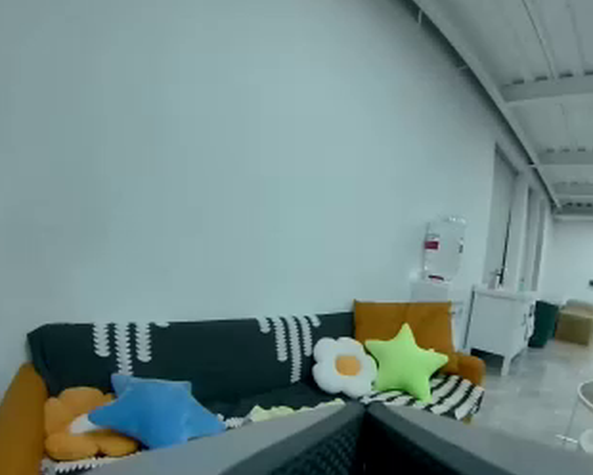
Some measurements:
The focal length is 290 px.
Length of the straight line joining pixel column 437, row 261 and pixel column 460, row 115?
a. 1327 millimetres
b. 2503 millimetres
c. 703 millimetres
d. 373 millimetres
a.
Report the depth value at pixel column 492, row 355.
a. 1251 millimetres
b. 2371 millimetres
b.
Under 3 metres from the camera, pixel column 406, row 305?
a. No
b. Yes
b.
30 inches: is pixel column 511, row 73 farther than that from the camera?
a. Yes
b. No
a.
